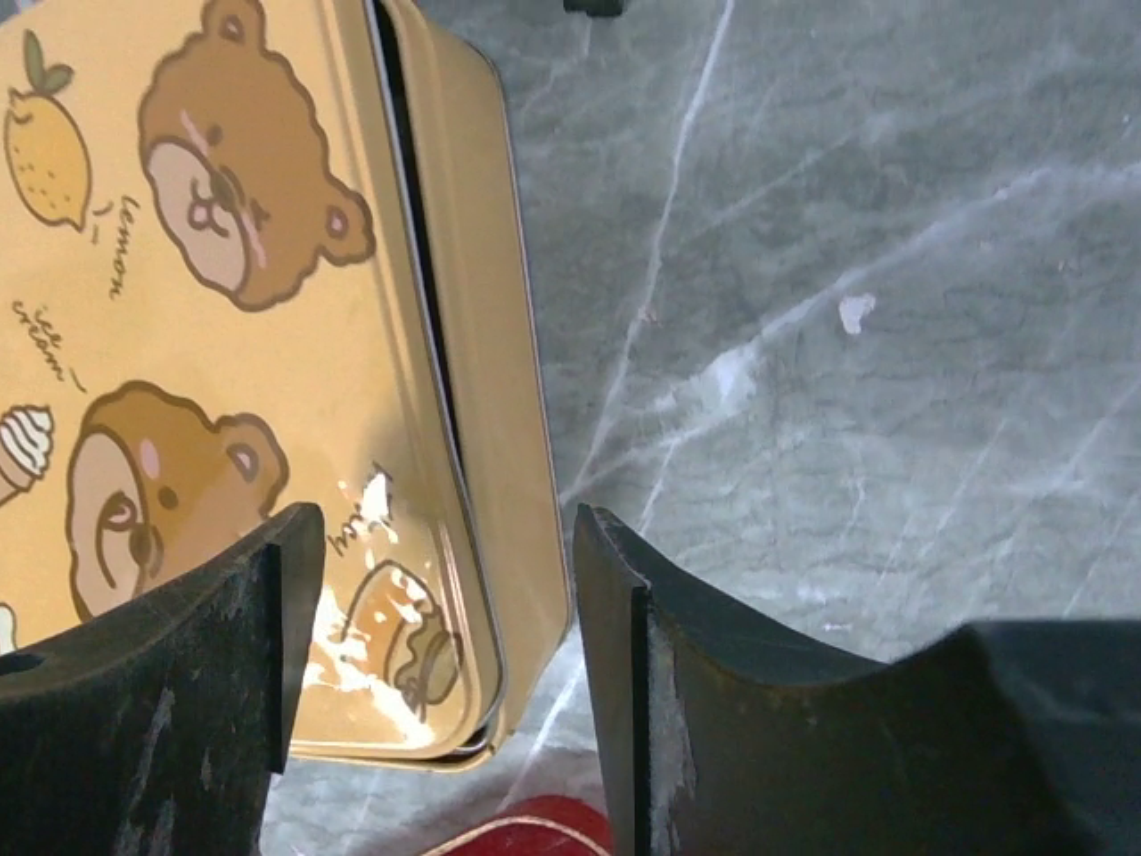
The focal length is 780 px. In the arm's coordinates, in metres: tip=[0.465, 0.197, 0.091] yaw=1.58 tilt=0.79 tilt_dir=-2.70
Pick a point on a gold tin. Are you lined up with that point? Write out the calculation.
Gold tin: at (177, 200)
Going straight down, the gripper lands at: (453, 517)
Error right in the image ≈ -0.065 m
Error up in the image ≈ 0.063 m
Image right, in the arm's axes = (cos(yaw), sin(yaw)) = (cos(1.58), sin(1.58)) = (-0.009, 1.000)
Image up, in the arm's axes = (-sin(yaw), cos(yaw)) = (-1.000, -0.009)
Move = error right × image right + error up × image up = -0.065 × (-0.009, 1.000) + 0.063 × (-1.000, -0.009) = (-0.062, -0.066) m
Target = tip + move = (0.465, 0.197) + (-0.062, -0.066) = (0.403, 0.131) m
Distance to move = √((-0.062)² + (-0.066)²) = 0.091 m
Lined up (within 0.02 m)? 0.091 ≥ 0.02, so no
